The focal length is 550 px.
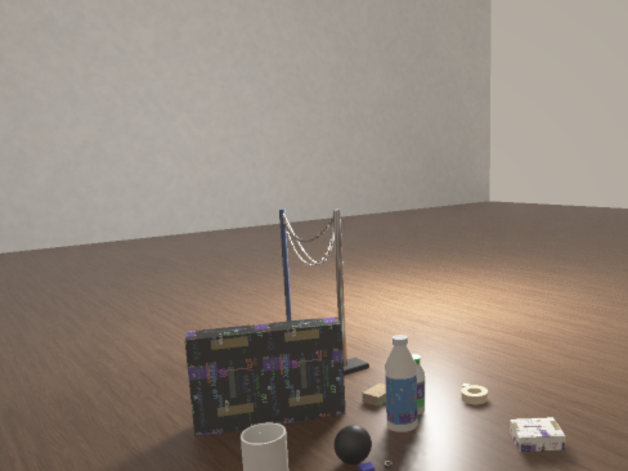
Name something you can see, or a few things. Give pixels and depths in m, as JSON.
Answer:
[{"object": "bottle", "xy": [400, 386], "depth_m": 1.034}, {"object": "box", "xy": [265, 373], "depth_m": 1.113}, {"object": "ball", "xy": [353, 444], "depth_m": 0.923}]

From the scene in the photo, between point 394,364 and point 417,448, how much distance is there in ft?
0.52

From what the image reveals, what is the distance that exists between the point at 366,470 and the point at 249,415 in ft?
1.03

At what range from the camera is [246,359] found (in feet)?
3.62

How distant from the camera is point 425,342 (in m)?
1.55

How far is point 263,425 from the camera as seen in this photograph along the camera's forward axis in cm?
93.3

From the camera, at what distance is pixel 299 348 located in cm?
111.5

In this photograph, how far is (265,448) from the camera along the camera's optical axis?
34.11 inches

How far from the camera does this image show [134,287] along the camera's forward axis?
8.380 feet

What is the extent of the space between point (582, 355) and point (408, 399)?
611 mm

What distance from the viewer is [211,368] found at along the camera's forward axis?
3.603 feet

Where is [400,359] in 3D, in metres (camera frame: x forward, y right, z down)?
(1.036, 0.166, 0.240)

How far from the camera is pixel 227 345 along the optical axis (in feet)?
3.60

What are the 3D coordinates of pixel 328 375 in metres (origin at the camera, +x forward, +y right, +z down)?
(1.130, 0.031, 0.289)

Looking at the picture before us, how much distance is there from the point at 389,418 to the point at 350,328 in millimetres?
681
